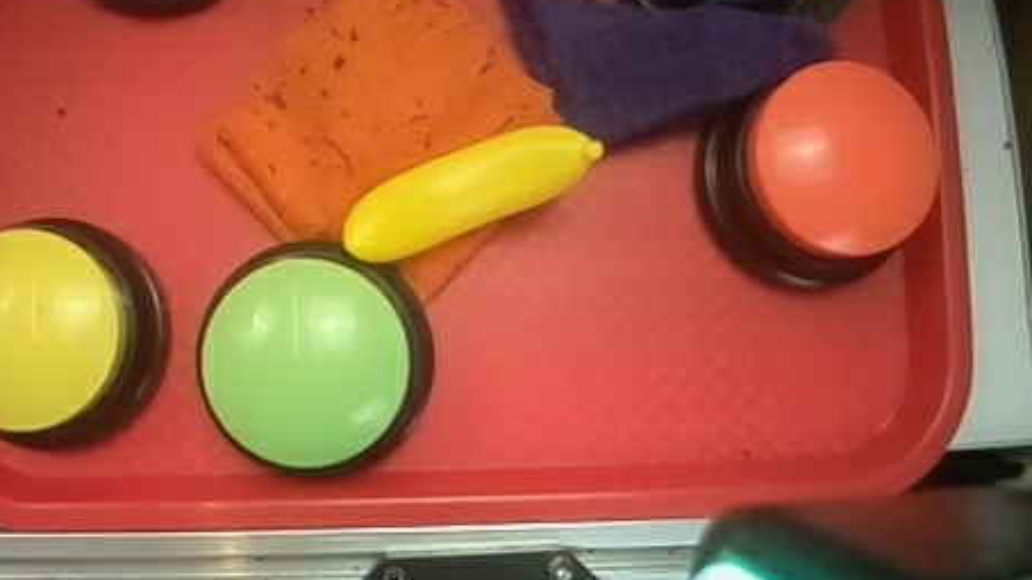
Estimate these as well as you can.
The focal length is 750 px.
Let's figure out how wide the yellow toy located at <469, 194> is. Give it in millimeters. It's about 27 millimeters across.
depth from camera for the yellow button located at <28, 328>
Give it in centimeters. The depth is 24.7 centimeters.
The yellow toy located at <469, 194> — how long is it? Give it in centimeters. Roughly 8.9 centimeters at its longest.
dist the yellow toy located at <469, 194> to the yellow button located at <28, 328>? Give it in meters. They're about 0.154 meters apart.
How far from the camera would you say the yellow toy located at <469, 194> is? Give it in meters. Its depth is about 0.248 meters.
